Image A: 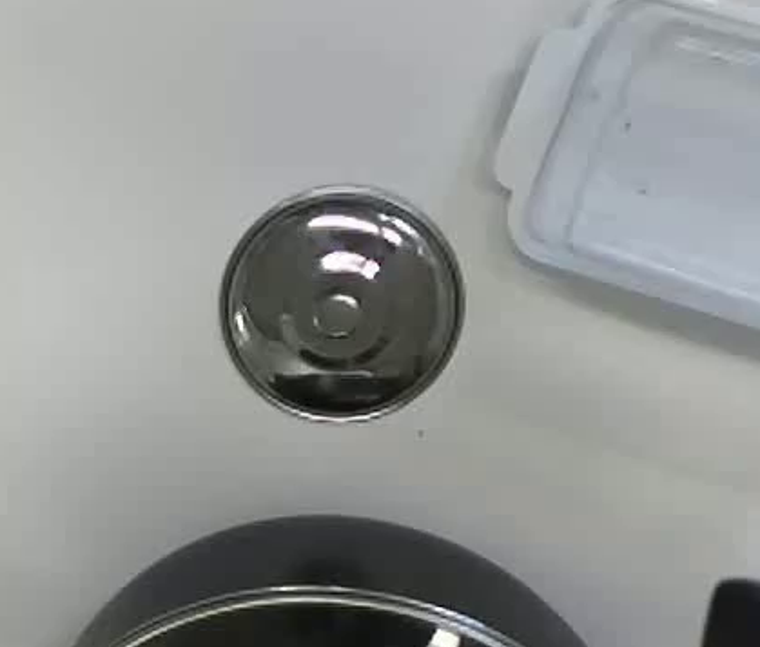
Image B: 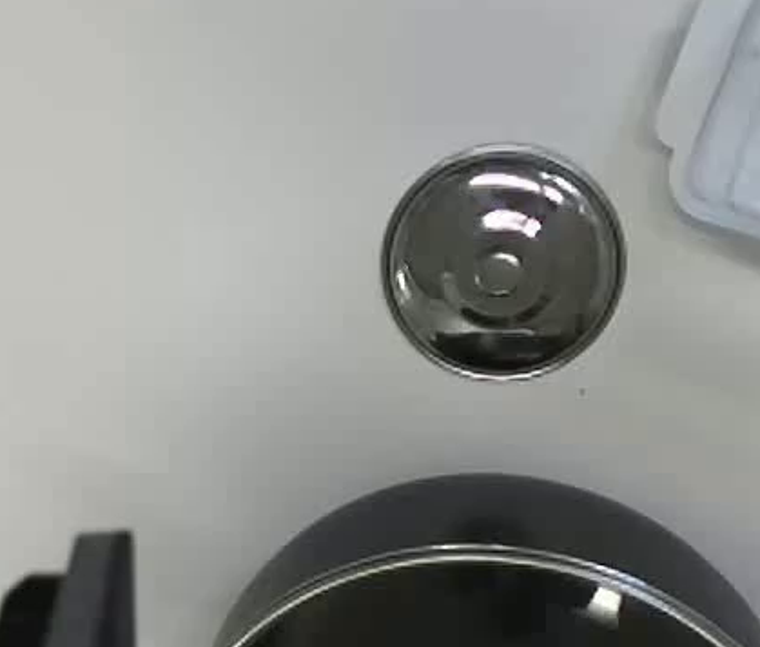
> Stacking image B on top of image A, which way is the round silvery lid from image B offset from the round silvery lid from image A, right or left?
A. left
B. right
B.
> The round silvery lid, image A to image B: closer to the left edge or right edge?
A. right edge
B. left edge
A.
